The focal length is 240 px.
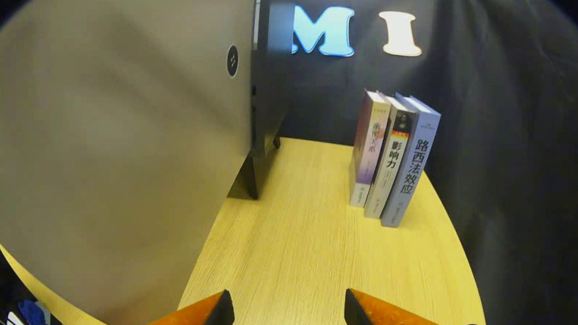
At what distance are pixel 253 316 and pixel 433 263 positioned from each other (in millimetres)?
288

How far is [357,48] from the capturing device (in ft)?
2.487

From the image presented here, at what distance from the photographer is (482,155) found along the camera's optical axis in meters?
0.560

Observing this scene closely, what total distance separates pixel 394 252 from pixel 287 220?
188 millimetres

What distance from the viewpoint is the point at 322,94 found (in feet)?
2.615

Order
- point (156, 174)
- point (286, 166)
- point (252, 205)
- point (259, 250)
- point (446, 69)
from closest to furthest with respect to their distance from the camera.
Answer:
point (156, 174), point (259, 250), point (252, 205), point (286, 166), point (446, 69)

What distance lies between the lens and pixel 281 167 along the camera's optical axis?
0.530 meters

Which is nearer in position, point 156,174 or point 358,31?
point 156,174

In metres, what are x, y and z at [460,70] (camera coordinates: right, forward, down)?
(0.635, 0.634, -0.424)

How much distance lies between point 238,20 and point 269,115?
0.206 metres

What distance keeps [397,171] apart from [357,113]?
1.689ft

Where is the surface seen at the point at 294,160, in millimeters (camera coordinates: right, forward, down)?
(12, 560, -6)

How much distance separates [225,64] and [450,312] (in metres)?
0.456

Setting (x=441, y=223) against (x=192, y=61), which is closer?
(x=192, y=61)

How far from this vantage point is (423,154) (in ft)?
0.963

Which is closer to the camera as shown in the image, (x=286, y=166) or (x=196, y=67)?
(x=196, y=67)

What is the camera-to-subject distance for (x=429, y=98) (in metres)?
0.753

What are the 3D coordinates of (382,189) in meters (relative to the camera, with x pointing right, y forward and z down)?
(0.153, 0.358, 0.047)

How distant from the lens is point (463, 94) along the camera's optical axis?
62.9 cm

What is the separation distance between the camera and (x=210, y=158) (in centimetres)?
22.6

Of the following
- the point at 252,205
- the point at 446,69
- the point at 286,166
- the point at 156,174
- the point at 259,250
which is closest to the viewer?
the point at 156,174

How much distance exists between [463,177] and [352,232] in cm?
55.4

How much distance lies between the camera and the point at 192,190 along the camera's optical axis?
7.61 inches
